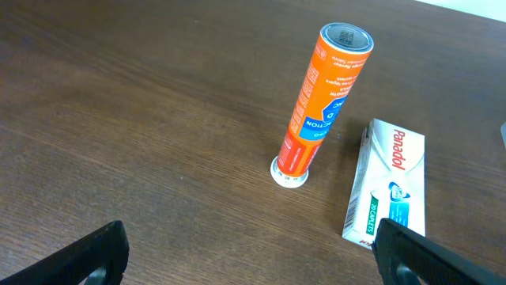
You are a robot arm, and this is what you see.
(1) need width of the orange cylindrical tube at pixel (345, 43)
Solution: A gripper closing on the orange cylindrical tube at pixel (345, 43) needs an opening of about 3 cm.
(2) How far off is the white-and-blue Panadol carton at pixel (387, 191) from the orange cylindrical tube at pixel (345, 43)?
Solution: The vector from the orange cylindrical tube at pixel (345, 43) to the white-and-blue Panadol carton at pixel (387, 191) has a length of 13 cm.
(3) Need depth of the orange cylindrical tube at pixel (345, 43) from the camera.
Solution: The orange cylindrical tube at pixel (345, 43) sits 13 cm from the camera.
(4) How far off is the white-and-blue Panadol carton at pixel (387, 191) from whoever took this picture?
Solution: In this image, the depth of the white-and-blue Panadol carton at pixel (387, 191) is roughly 21 cm.
